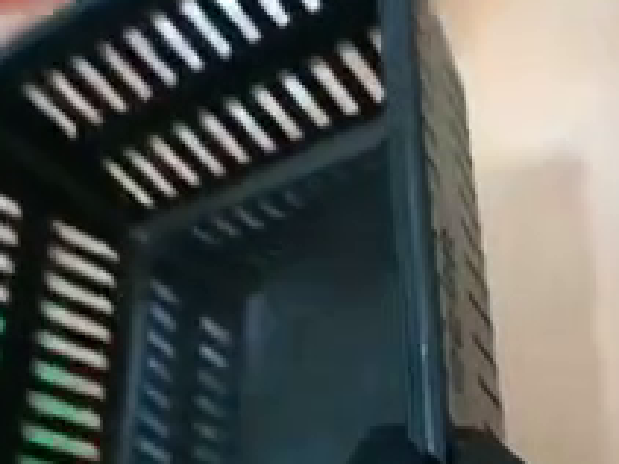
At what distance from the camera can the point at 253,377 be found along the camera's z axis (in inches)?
7.70

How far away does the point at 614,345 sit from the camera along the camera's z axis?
297mm

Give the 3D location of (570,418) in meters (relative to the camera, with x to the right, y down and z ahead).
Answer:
(0.083, 0.059, 0.293)

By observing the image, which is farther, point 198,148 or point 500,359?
point 500,359

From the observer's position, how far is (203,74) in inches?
7.87

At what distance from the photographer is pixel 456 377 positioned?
115mm

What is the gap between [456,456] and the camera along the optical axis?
0.312ft

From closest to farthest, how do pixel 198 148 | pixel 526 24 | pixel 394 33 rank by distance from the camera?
pixel 394 33
pixel 198 148
pixel 526 24

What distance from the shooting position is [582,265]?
0.313 metres

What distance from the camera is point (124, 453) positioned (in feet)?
0.665

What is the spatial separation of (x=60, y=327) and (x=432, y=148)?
0.356 feet

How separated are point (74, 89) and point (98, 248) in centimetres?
3.8

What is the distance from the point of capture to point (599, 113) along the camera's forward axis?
0.334 meters

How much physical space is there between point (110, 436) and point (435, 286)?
0.114m

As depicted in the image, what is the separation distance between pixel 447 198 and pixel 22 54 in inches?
4.20

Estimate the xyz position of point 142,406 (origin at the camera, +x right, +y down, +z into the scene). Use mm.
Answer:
(-36, 38, 207)

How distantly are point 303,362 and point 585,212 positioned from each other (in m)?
0.164

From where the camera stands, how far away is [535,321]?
1.021 ft

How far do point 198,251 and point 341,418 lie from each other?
0.193 ft

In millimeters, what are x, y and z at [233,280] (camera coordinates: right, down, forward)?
(-17, 11, 210)

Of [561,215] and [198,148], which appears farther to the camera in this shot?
[561,215]

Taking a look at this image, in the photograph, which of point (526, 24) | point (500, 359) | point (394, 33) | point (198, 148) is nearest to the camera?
point (394, 33)

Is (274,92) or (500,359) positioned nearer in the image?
(274,92)
